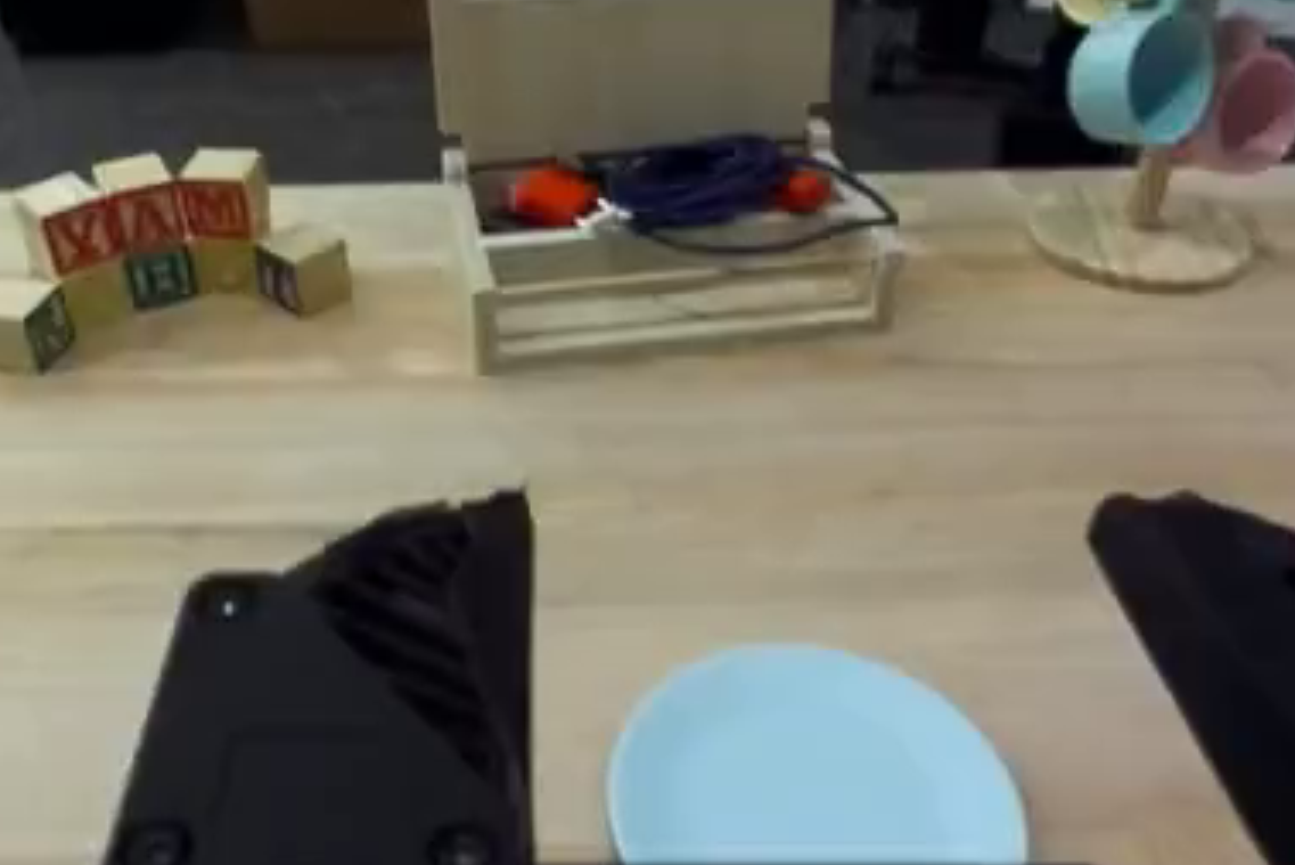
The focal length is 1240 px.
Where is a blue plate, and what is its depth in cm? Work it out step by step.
Pixel: (797, 760)
Edge pixels: (613, 754), (996, 758)
Size in pixels = sqrt((996 - 613)**2 + (758 - 754)**2) = 383 px
Real size ~ 11.0 cm
Distance from the camera = focal length * real size / size in pixels = 1240 * 11.0 / 383 = 35.6 cm
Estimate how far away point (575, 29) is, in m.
0.557
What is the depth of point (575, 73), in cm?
56.7
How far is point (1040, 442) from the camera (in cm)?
48.4
